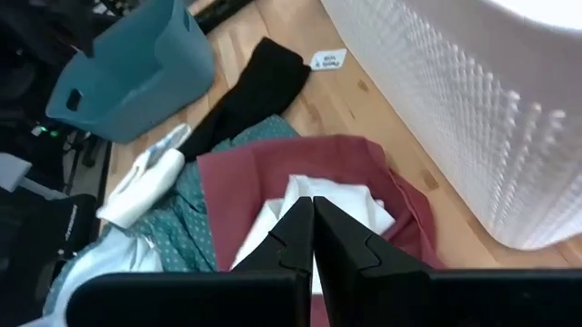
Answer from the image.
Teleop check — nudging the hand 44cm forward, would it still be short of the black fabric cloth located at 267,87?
No
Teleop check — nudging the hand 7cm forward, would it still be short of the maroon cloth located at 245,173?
Yes
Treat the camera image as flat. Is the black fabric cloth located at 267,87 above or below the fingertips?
The black fabric cloth located at 267,87 appears above the fingertips in the camera image.
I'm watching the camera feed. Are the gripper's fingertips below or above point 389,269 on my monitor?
The gripper's fingertips appear above point 389,269 in the photo.
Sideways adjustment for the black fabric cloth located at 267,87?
That's 1.6in left.
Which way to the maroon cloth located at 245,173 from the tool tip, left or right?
The maroon cloth located at 245,173? left.
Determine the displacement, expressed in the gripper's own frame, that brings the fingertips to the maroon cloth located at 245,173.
The gripper should go 1.9in left, 1.7in down and 5.6in forward.
